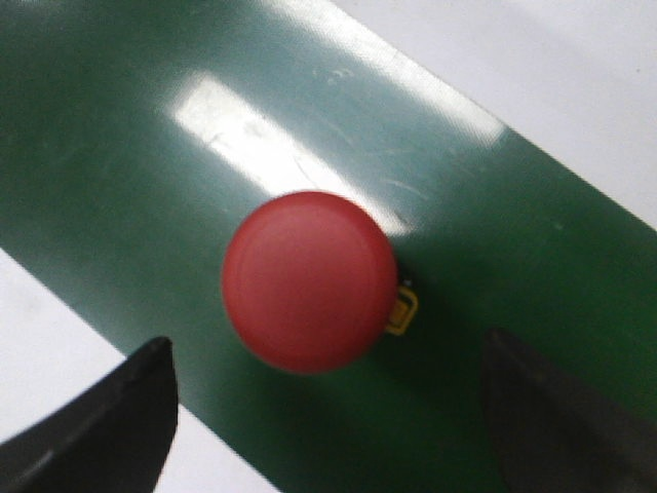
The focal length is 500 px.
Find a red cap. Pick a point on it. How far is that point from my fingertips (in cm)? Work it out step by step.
Where the fingertips would meet: at (338, 373), depth ≈ 11.7 cm
Red cap: at (308, 279), depth ≈ 11.1 cm
Ahead = object depth − fingertip depth = 11.1 − 11.7 = -0.6 cm
Right of the fingertips ≈ -0.7 cm
Down from the fingertips ≈ -2.2 cm
Distance = √(ahead² + right² + down²) = √((-0.6)² + (-0.7)² + (-2.2)²) = 2.4 cm
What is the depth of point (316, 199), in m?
0.115
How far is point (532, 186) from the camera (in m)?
0.174
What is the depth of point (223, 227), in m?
0.187
